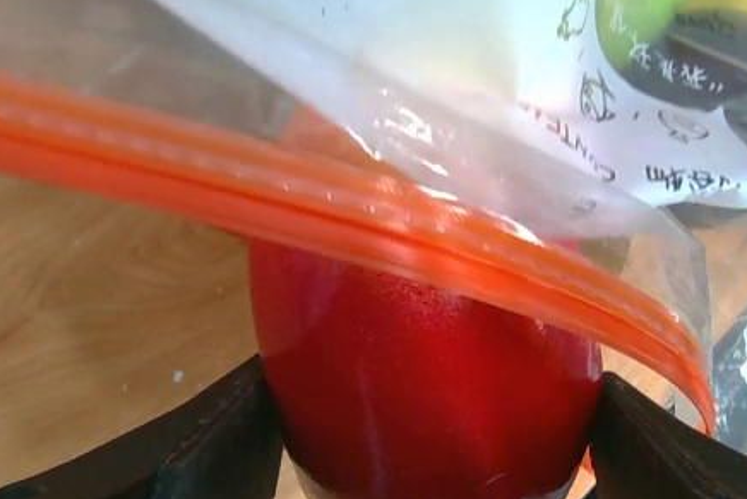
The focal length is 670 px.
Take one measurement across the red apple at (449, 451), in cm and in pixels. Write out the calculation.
Real size ≈ 5.7 cm
Edge pixels: (278, 400), (568, 487)
Size in the image = √((568 - 278)² + (487 - 400)²) = 303 px
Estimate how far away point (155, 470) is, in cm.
8.3
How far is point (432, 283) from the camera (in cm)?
9.3
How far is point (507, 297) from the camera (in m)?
0.10
